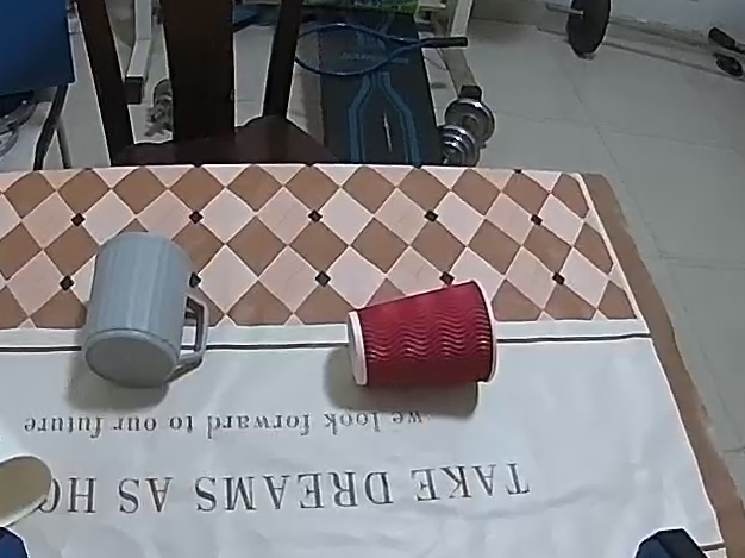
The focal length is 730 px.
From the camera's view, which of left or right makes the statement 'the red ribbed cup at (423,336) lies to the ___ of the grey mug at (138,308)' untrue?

Left.

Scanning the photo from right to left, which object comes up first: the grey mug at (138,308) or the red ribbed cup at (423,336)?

The red ribbed cup.

